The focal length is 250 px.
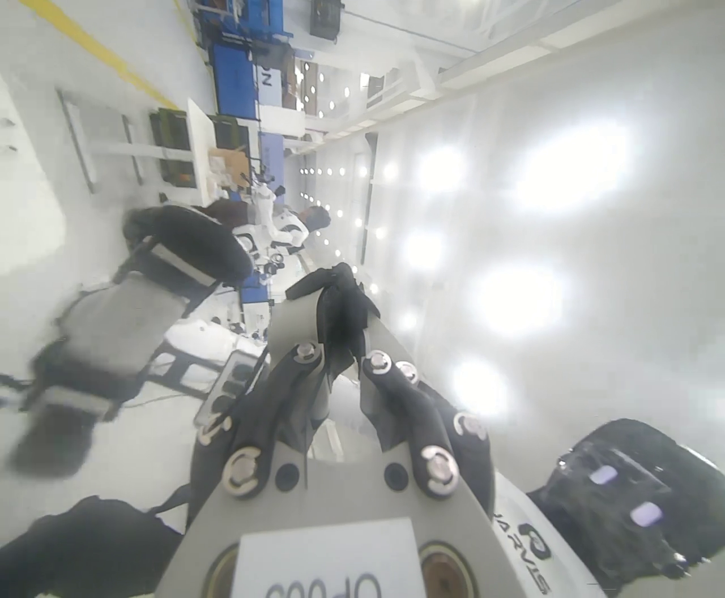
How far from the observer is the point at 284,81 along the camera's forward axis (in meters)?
5.46

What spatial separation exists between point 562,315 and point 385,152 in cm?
491.2

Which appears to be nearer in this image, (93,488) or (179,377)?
(179,377)

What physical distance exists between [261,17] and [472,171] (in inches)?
174.00

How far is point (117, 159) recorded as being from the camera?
69.37 inches

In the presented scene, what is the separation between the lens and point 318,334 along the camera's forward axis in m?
0.10

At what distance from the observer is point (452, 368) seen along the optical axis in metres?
4.86

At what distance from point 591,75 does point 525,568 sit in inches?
213.82

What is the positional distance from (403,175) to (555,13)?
2966 mm

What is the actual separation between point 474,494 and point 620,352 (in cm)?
466.5

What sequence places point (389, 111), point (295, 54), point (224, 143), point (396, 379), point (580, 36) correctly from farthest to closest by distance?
point (389, 111), point (295, 54), point (580, 36), point (224, 143), point (396, 379)

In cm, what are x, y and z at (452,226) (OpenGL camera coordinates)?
(197.7, 134.6, -479.4)

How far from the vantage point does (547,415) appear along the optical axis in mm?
3758

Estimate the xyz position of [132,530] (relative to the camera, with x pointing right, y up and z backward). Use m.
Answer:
(-0.605, -0.655, -0.707)

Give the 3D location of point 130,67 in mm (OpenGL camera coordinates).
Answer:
(-1731, 1823, -2002)

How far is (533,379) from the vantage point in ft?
12.77

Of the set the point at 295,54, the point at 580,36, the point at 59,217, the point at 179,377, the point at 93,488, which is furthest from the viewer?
the point at 295,54

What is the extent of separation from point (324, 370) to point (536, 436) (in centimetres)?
517.0

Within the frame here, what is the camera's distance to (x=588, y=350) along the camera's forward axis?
3.42 m

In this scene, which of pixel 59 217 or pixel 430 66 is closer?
pixel 59 217

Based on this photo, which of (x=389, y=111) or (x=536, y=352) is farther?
(x=389, y=111)

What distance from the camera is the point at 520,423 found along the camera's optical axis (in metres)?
4.01

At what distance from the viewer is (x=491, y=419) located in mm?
4322
